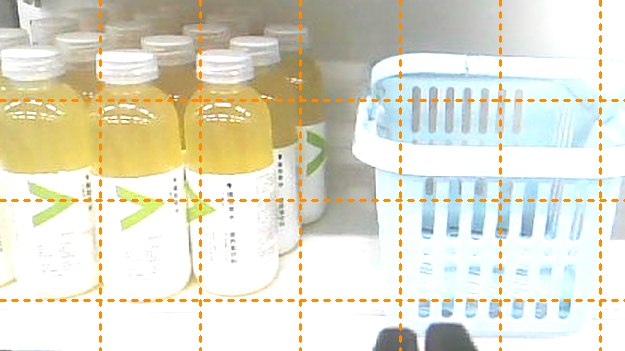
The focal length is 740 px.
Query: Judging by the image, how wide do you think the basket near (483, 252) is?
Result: 6.3 inches.
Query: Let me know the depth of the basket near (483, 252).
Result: 19.6 inches.
